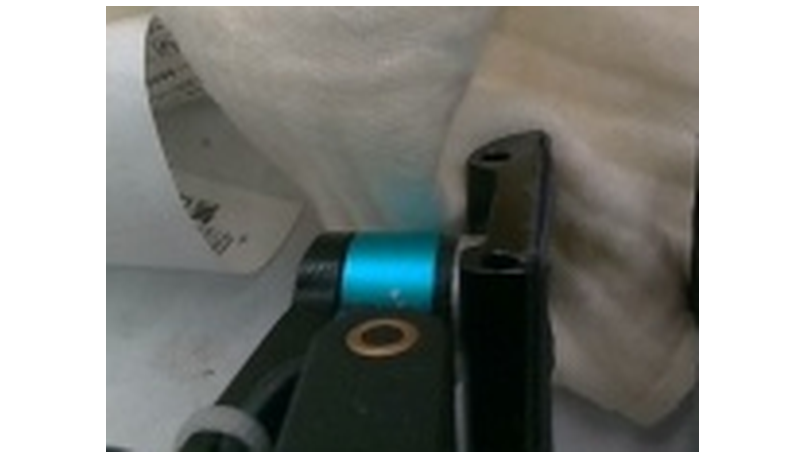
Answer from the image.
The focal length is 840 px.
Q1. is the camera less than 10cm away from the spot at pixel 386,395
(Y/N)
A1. Y

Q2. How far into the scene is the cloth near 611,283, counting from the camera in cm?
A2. 8.9

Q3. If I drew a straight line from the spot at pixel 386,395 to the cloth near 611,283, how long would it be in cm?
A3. 3.4

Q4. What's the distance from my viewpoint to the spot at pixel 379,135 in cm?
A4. 8.7

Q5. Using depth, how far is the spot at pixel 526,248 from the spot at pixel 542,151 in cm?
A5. 1.8

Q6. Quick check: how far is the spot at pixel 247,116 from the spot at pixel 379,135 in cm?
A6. 1.3

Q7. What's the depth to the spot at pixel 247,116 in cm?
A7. 8.9

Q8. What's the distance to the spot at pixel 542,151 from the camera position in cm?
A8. 8.7

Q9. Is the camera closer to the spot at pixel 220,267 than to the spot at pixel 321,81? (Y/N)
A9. N

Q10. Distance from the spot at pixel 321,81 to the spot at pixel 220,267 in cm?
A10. 3.6

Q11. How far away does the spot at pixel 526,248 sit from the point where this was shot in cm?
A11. 7.2

